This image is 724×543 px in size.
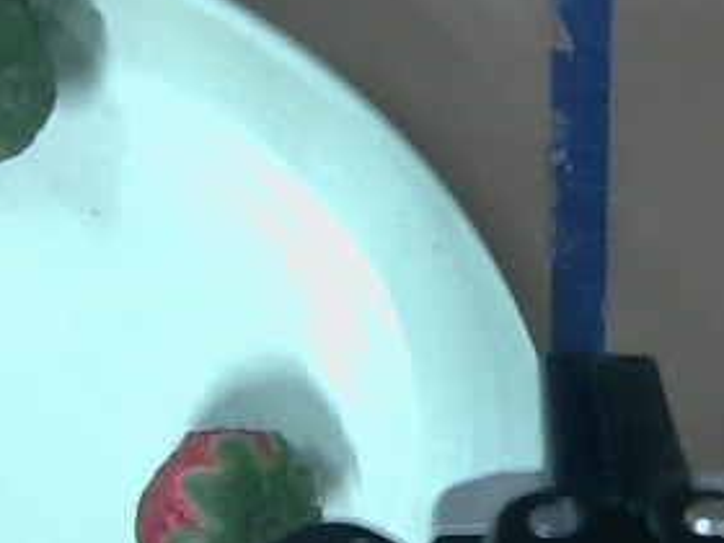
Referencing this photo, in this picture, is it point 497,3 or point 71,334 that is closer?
point 497,3

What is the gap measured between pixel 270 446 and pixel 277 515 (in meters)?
0.012

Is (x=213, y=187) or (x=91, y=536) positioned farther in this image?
(x=91, y=536)

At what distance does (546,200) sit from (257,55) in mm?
53

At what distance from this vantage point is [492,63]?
19.0 centimetres

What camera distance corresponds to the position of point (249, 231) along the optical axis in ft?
0.694

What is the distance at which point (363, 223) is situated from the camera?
7.85 inches

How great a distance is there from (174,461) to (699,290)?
0.315ft

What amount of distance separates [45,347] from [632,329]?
109 mm

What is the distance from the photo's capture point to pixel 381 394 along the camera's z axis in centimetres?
21.9

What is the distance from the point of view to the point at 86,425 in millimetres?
245

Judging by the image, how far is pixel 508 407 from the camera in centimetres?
20.4

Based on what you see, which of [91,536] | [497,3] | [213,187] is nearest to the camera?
[497,3]

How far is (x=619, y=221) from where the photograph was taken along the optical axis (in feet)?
0.651

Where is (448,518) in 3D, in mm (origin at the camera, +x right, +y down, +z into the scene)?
(10, 29, 144)

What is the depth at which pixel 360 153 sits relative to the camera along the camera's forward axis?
190mm

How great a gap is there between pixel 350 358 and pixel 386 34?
2.32 inches

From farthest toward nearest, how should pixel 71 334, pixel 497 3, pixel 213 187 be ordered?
pixel 71 334 → pixel 213 187 → pixel 497 3

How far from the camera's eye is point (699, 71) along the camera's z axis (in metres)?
0.182

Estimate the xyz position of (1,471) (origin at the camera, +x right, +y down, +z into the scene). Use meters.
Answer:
(-0.071, 0.039, 0.257)

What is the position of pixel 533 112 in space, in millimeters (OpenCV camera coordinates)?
(28, -26, 193)
